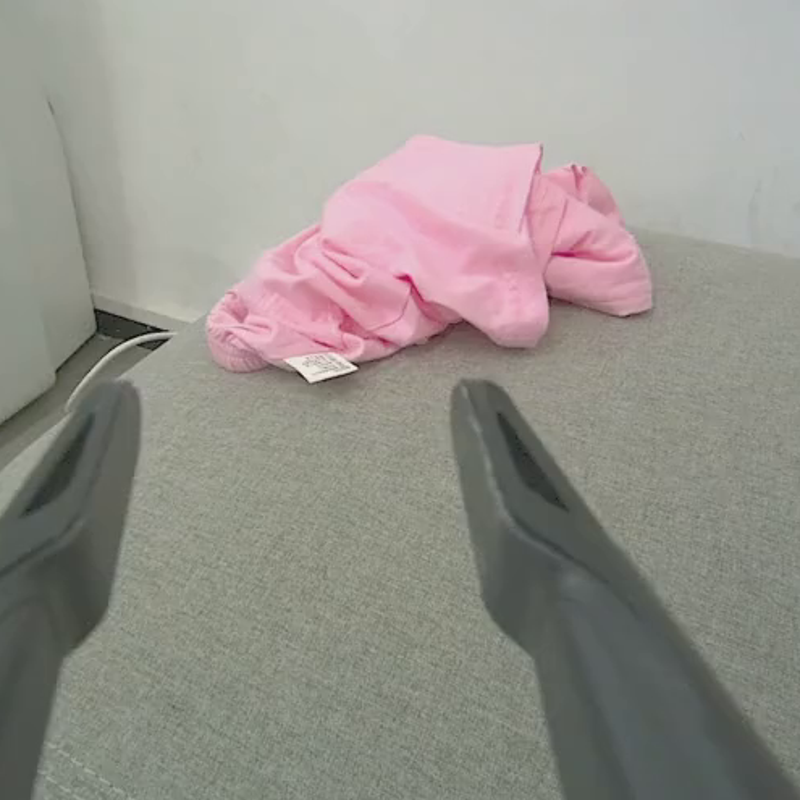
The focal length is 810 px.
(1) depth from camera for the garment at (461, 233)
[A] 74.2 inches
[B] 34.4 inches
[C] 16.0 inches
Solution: [C] 16.0 inches
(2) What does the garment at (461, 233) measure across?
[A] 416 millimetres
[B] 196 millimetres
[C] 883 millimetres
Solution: [B] 196 millimetres
